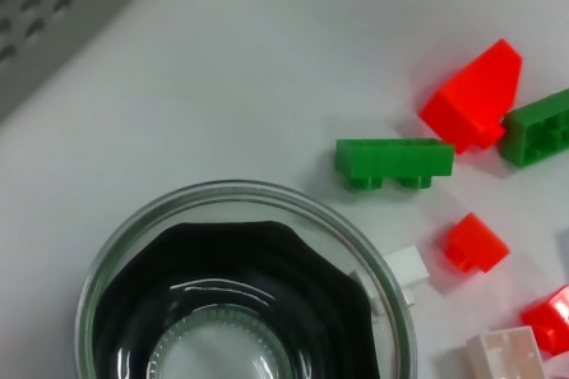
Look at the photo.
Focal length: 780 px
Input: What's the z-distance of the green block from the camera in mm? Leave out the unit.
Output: 224
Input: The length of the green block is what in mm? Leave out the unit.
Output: 34
